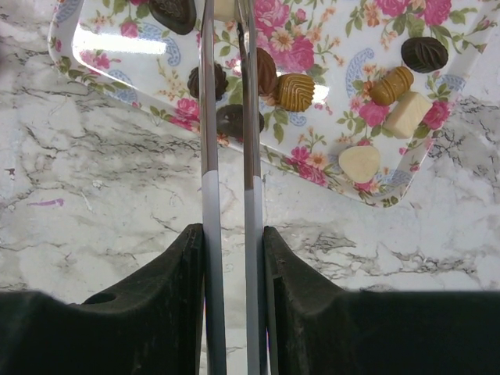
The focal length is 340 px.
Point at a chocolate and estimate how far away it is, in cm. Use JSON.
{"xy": [423, 50], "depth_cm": 26.0}
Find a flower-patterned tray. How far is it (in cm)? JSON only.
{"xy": [331, 39], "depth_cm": 25.9}
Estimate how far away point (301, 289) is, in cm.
7.8
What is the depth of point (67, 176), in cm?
25.8
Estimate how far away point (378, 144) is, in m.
0.289
